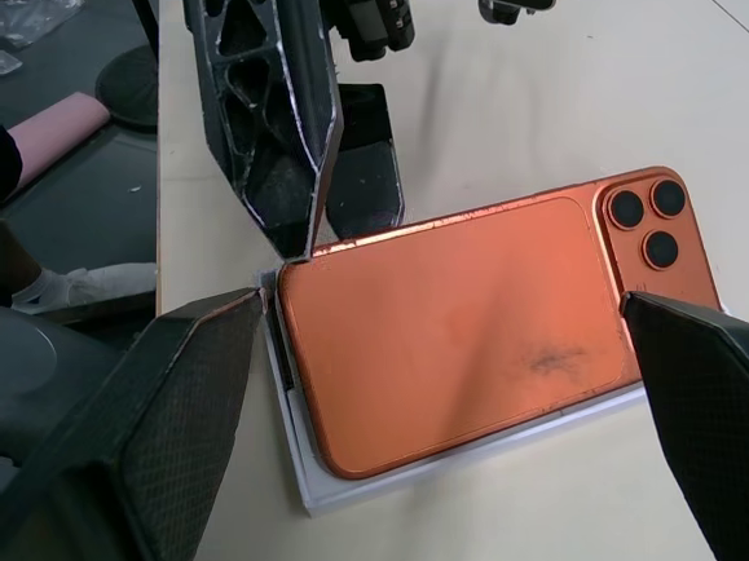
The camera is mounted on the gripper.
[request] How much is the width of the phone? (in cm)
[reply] approx. 6.9 cm
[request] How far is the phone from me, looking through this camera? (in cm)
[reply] approx. 15.8 cm
